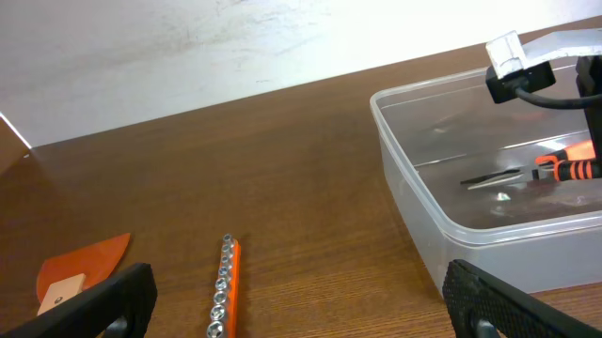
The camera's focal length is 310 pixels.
### Camera-to-pliers range? Reply in plain English.
In this image, the depth of the pliers is roughly 27.5 centimetres.

### I need to center on the pliers. Shift left or right? Reply in plain English.
With respect to the fingers, the pliers are located on the right.

### If the gripper moves 3 centimetres in the direction it points, is it still short of the container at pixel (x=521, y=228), or not?
yes

### From the jaws, how far left or right is the container? Reply in plain English.
Lining my fingers up with the container takes a sideways move of 11.9 centimetres to the right.

